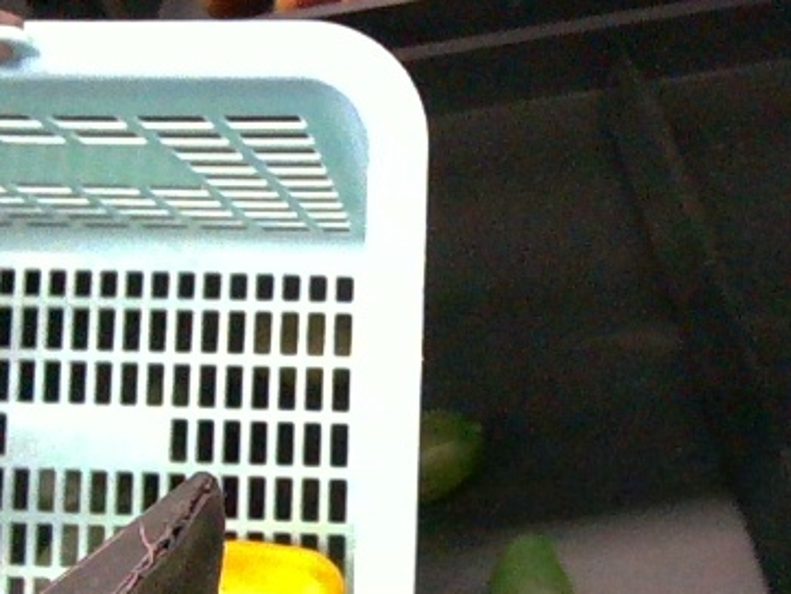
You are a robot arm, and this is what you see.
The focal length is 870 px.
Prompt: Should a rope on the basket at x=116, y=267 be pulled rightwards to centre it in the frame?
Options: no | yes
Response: yes

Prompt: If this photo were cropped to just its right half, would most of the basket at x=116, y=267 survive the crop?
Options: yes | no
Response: no

